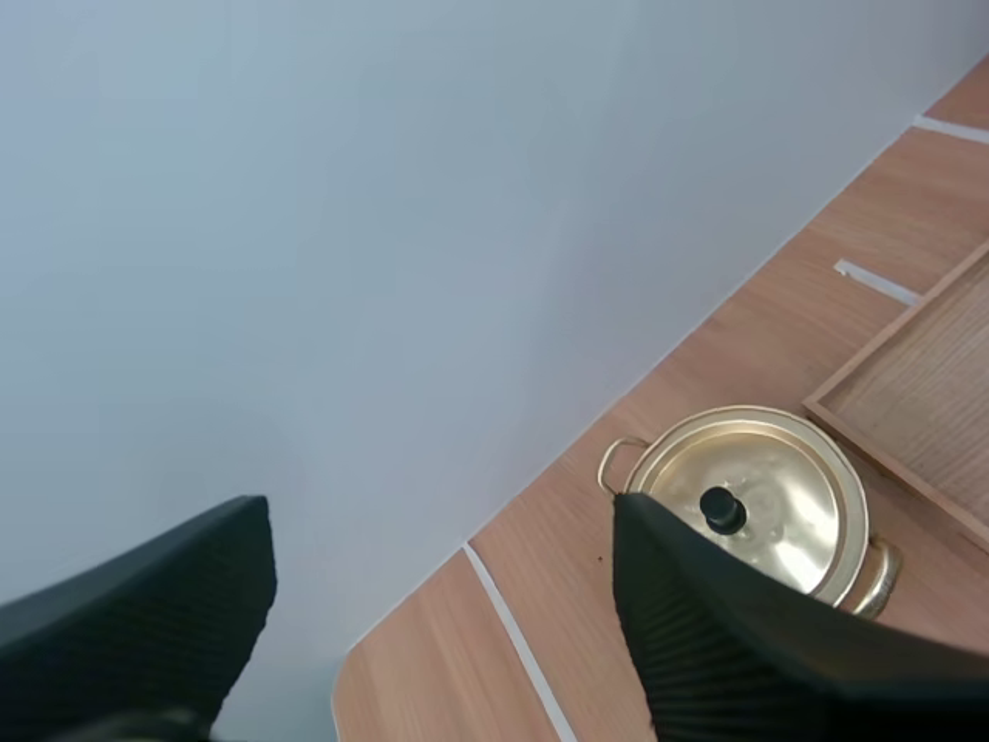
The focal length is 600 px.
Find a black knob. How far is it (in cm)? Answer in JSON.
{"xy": [722, 509], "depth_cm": 39.3}
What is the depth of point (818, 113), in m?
0.519
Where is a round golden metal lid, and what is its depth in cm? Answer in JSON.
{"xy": [778, 487], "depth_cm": 40.4}
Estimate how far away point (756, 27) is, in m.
0.445
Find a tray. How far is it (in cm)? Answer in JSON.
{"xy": [907, 402], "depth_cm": 44.6}
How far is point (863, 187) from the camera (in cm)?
57.1
